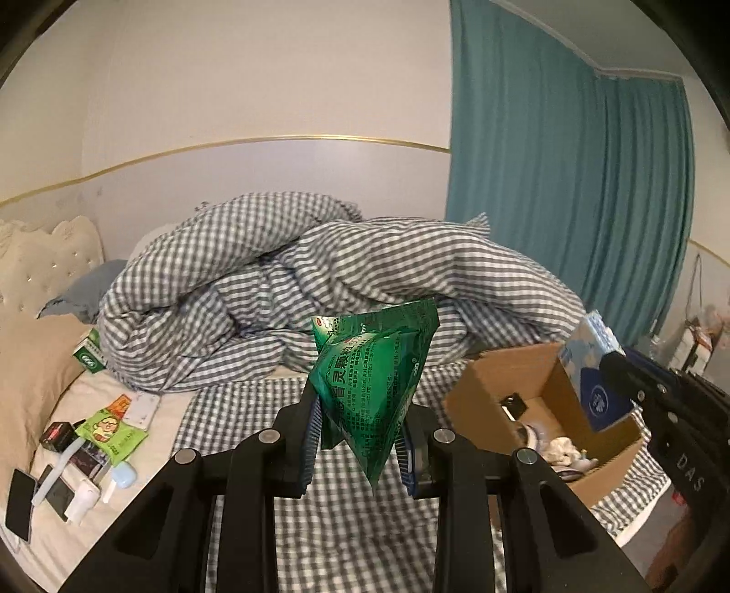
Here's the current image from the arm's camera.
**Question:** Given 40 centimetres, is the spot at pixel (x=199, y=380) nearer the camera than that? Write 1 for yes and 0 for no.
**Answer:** 0

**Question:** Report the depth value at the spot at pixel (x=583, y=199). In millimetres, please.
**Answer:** 1551 millimetres

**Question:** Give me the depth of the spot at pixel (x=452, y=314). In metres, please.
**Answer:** 0.61 metres

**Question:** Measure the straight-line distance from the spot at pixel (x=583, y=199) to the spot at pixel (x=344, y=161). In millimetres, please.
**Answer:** 1918 millimetres

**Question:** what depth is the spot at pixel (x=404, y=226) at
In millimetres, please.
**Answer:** 548 millimetres

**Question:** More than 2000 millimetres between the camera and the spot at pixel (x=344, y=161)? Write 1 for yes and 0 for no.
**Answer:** 0

